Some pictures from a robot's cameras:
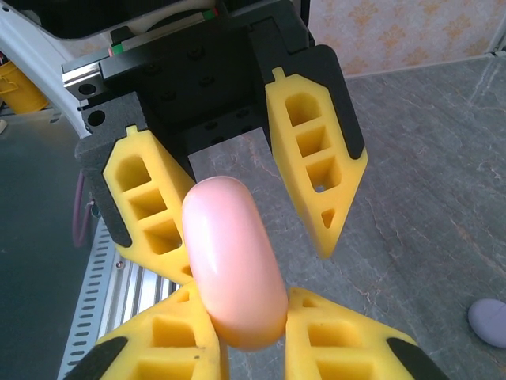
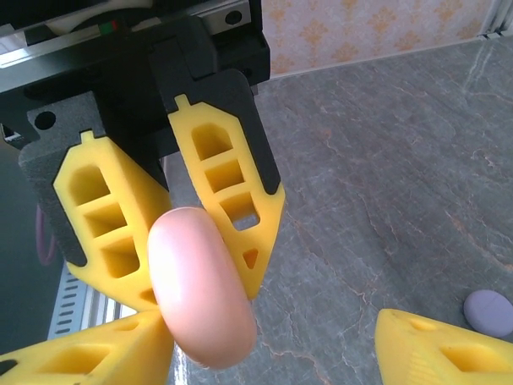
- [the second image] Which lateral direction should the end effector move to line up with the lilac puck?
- right
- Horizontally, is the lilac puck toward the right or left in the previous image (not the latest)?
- right
